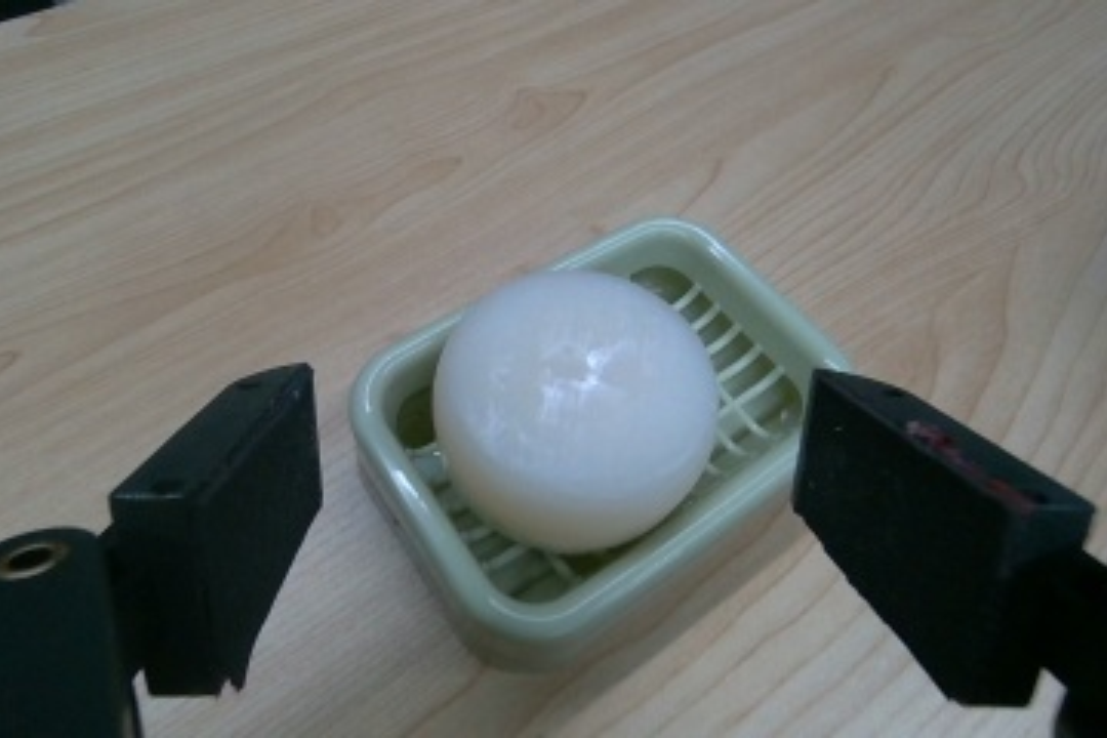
- Assess: is the round white soap bar seen at 576,388 too wide for a finger spread of 5.2 in?
- No.
- To get the round white soap bar seen at 576,388 to the green tray seen at 533,601, which way does it have to go in the frame: down or up?
- Down.
